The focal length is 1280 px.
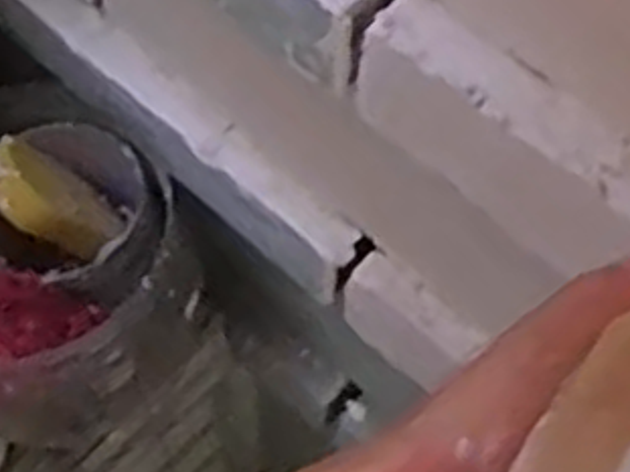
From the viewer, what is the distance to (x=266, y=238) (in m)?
0.959

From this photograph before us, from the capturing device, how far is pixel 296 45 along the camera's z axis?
27.42 inches

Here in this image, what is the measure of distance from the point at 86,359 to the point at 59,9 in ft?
0.880

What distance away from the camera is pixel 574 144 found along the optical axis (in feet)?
2.003

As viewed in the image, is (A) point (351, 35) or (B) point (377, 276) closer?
(A) point (351, 35)

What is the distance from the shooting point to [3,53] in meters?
0.994

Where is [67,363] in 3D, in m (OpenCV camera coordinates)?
(-0.180, 0.093, 0.929)

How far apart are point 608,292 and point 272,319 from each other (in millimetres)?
812

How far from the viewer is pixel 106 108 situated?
98.1cm

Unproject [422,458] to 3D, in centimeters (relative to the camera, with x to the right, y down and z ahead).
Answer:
(3.3, 6.8, 39.6)

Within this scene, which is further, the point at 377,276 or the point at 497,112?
the point at 377,276

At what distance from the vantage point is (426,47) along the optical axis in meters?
0.638

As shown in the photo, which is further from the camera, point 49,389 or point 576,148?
point 49,389

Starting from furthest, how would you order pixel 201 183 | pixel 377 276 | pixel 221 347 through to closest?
1. pixel 221 347
2. pixel 201 183
3. pixel 377 276

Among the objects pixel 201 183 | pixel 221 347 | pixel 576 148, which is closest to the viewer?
pixel 576 148

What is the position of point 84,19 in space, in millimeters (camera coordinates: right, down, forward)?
(-175, -164, 959)

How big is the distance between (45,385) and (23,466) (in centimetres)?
13.6

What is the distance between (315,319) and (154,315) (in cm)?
28.1

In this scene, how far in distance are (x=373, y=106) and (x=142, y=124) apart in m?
0.332

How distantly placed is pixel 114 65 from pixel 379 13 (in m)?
0.358

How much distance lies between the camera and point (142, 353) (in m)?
0.979

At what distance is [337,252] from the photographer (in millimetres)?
895

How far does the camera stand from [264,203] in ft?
3.034
